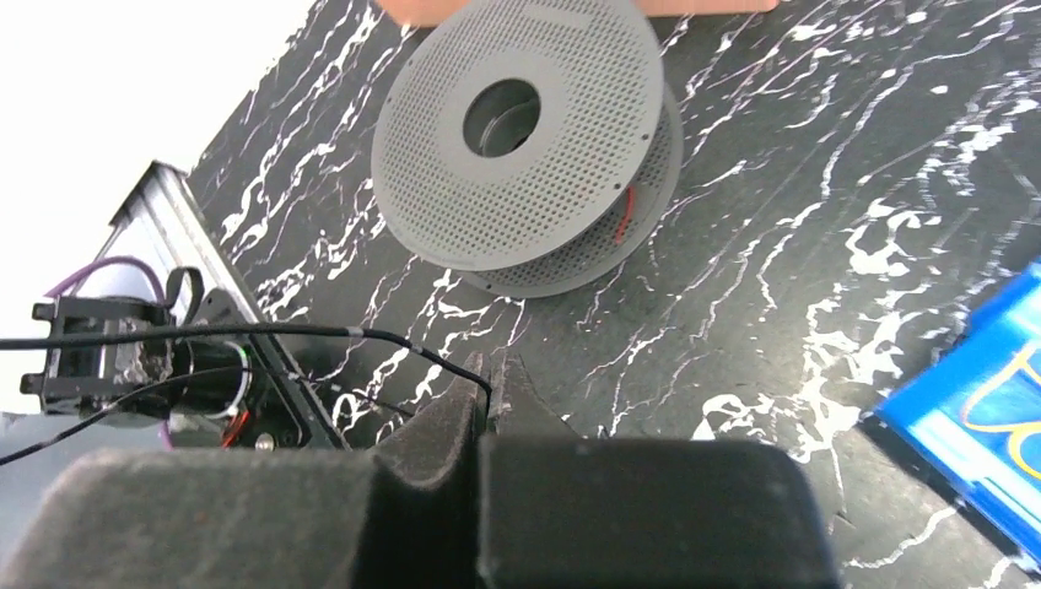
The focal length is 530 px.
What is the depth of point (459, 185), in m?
0.326
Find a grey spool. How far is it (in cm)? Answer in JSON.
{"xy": [529, 123], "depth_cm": 33.9}
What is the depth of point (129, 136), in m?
0.573
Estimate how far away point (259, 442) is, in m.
0.428
